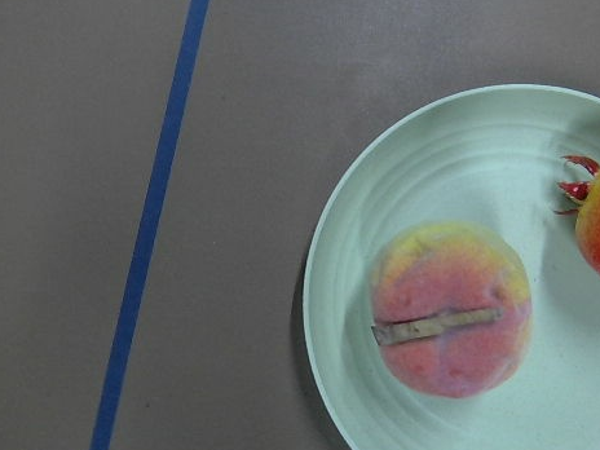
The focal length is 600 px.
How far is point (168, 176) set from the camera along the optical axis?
33.4cm

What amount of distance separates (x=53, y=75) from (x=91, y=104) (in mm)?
27

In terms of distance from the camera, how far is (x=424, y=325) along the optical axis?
26.0 cm

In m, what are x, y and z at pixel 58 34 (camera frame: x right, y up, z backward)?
(-0.136, 0.108, -0.339)

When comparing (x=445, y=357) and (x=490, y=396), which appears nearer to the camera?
(x=445, y=357)

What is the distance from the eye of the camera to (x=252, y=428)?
32.6 centimetres

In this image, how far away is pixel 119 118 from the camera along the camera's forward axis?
0.336m

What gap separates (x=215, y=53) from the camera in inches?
13.28

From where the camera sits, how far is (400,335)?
264 mm

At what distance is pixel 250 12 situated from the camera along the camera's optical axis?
33.8cm

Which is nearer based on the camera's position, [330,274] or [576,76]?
[330,274]

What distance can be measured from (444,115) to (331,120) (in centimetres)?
6.2

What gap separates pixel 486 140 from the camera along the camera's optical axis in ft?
1.057

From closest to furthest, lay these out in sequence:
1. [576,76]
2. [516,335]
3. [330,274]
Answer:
[516,335] < [330,274] < [576,76]

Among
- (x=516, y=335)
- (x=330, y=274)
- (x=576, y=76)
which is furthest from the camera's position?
(x=576, y=76)

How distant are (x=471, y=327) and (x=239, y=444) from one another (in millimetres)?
147

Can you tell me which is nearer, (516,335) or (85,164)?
(516,335)

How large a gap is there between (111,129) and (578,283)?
272mm

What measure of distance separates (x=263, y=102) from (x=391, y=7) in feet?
0.300

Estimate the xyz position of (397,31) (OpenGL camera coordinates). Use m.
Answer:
(0.055, 0.110, -0.336)

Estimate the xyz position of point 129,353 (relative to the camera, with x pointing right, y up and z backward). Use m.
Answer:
(-0.093, -0.070, -0.329)

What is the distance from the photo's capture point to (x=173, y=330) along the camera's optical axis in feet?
1.080

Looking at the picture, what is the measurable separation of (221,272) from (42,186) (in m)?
0.111
